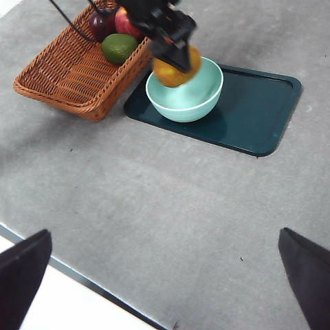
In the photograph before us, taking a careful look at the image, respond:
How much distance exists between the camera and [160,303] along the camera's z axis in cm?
36.3

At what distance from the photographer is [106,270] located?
1.302ft

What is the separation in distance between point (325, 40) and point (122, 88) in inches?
14.52

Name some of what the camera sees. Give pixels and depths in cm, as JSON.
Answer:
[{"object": "orange fruit", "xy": [175, 68], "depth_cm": 43.7}, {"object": "bowl", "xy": [191, 99], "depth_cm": 51.6}, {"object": "plate", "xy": [253, 109], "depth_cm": 49.1}]

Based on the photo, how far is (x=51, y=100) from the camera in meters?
0.504

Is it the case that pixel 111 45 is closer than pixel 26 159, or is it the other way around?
pixel 26 159

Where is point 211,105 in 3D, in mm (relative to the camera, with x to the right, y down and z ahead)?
(68, -89, 457)

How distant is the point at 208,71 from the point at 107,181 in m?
0.235

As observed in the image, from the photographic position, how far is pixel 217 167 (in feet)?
1.477

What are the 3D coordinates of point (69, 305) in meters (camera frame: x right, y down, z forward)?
(-0.118, 0.172, 0.384)

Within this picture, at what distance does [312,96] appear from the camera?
488mm

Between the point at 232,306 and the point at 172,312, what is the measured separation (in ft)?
0.225

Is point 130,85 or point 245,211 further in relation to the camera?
point 130,85

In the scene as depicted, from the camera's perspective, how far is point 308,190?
1.329ft

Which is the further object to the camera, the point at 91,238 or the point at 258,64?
the point at 258,64

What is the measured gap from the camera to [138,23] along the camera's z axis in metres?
0.400

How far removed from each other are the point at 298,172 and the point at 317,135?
0.226 ft

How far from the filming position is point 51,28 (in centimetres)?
74.3
